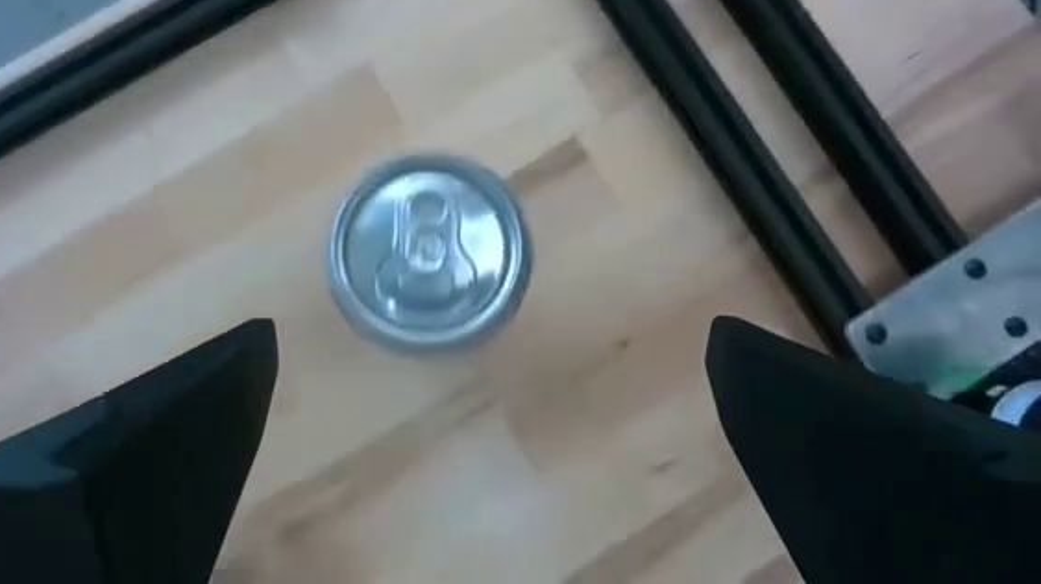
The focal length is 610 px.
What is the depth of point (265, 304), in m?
0.30
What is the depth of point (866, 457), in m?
0.07
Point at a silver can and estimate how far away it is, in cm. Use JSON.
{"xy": [431, 244], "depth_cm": 17.9}
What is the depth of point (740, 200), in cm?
29.9
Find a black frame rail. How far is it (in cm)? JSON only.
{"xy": [829, 291], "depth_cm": 28.4}
